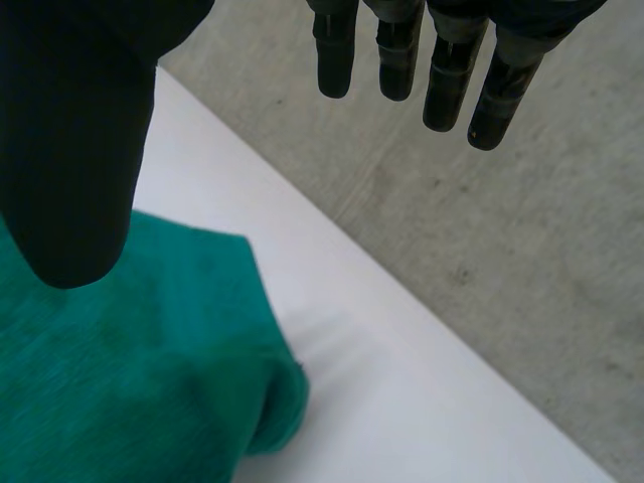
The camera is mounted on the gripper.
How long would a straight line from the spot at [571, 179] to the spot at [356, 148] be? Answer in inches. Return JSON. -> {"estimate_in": 11.7}
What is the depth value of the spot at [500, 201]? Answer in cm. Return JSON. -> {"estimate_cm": 52.6}
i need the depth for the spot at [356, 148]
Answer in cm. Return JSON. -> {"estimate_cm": 62.7}
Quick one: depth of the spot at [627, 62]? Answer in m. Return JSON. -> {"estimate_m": 0.442}
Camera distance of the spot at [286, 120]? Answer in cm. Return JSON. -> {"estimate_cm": 69.1}
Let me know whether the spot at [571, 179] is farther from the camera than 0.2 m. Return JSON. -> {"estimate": true}
